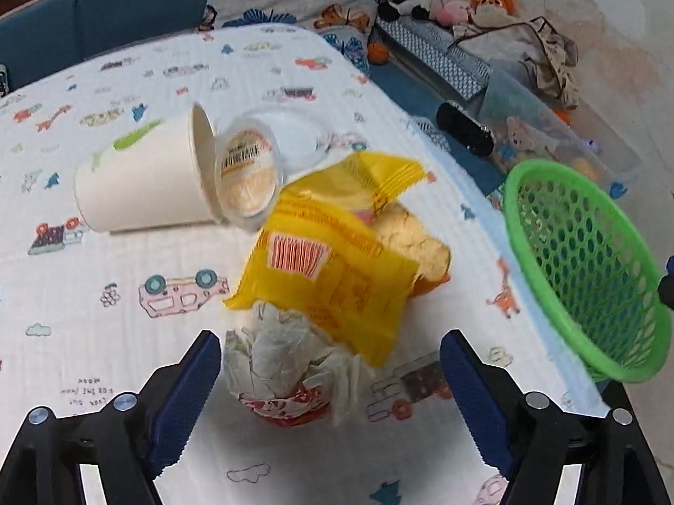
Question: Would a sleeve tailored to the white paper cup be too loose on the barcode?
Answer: yes

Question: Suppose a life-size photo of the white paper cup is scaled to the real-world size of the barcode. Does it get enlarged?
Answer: no

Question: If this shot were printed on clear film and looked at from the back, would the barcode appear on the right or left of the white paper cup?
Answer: left

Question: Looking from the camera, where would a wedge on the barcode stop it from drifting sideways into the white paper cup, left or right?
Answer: left

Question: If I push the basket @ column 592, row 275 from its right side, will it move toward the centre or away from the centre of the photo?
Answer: toward the centre

